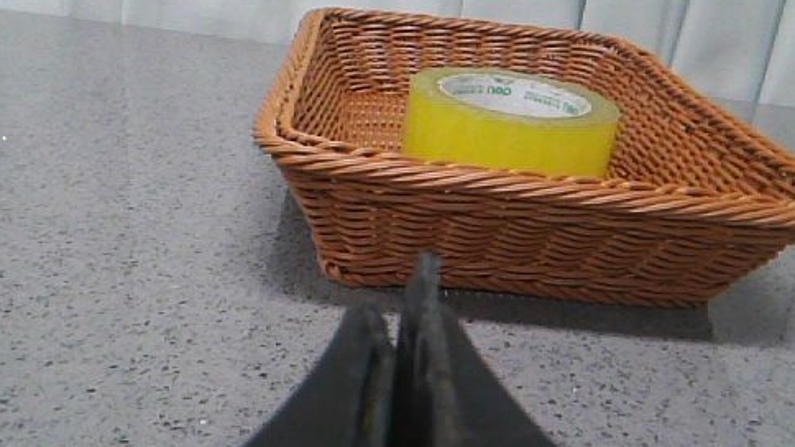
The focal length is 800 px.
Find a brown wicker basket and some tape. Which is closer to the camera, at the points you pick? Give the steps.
Brown wicker basket: pixel (698, 202), depth ≈ 29.9 cm
Tape: pixel (495, 117), depth ≈ 37.7 cm
Depths: 29.9 < 37.7
Answer: brown wicker basket
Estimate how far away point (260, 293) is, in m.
0.33
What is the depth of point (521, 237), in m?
0.31
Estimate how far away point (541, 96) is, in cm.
45.9
